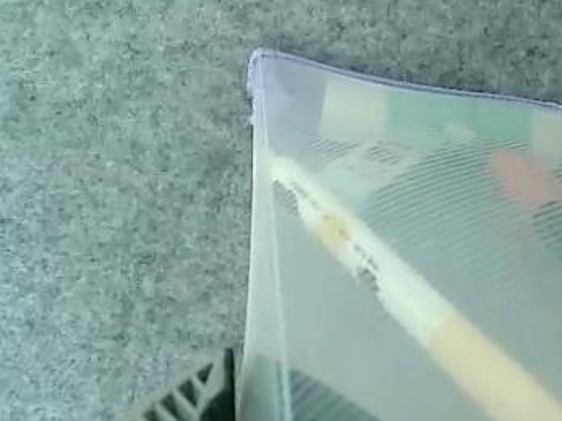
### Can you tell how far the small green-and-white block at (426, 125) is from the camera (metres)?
0.250m.

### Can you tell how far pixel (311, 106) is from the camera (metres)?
0.254m.

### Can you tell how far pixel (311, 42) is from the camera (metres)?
0.264m.

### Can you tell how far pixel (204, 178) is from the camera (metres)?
0.264m.

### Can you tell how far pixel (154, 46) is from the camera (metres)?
0.263m.

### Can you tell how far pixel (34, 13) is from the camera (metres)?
0.262m.

